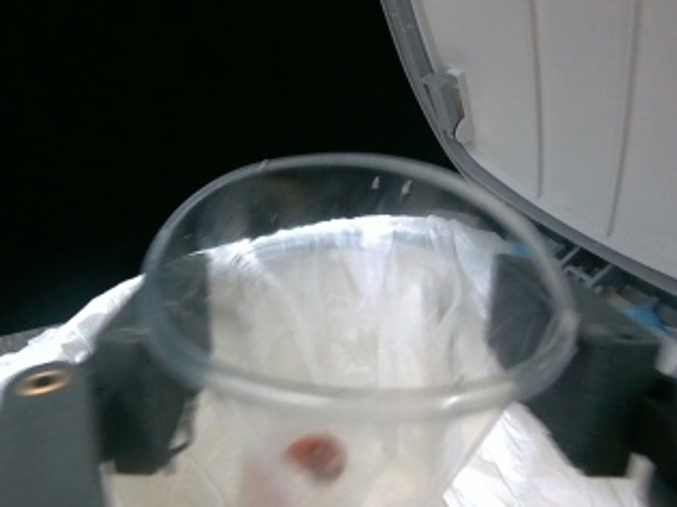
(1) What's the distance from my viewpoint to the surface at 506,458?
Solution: ~23.3cm.
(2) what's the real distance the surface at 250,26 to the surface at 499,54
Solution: ~62.2cm.
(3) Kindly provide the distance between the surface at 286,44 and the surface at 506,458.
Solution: ~67.3cm.
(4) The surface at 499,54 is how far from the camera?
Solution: ~17.6cm.
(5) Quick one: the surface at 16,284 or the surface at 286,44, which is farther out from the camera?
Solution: The surface at 16,284.
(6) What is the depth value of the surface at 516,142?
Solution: ~19.6cm.
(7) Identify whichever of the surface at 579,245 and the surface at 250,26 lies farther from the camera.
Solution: The surface at 250,26.
